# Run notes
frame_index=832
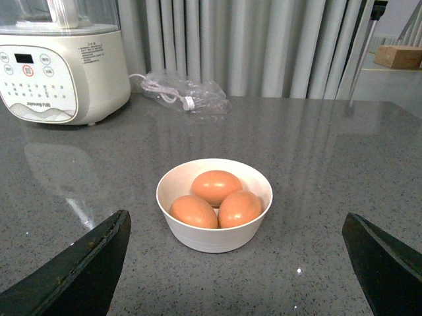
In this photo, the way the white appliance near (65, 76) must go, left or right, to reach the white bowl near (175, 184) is right.
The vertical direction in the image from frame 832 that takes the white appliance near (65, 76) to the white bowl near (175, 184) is down.
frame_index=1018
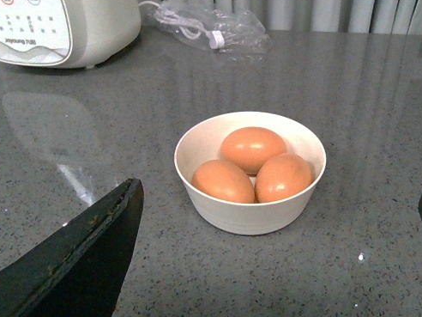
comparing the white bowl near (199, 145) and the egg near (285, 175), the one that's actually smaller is the egg.
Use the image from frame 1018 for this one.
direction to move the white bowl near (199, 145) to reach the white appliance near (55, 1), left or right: left
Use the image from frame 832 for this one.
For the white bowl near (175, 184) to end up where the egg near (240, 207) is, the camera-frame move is 69 mm right, 18 mm down and 45 mm back.
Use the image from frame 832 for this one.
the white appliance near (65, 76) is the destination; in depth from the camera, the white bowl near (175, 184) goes farther
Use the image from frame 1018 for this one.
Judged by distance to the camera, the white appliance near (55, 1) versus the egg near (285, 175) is farther.
